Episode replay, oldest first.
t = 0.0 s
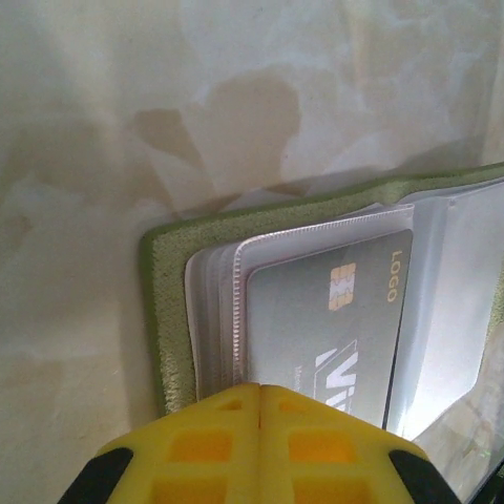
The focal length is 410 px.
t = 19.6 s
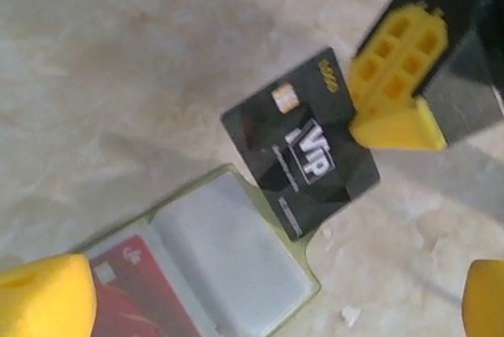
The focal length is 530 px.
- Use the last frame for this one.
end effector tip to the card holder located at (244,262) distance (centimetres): 24.7
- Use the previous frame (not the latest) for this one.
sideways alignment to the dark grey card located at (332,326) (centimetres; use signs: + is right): 1.8
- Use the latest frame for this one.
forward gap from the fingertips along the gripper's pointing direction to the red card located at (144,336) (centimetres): 12.5
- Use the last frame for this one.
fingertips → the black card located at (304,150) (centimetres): 13.2
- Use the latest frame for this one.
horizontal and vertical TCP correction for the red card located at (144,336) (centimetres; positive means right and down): (-7.2, 16.8)
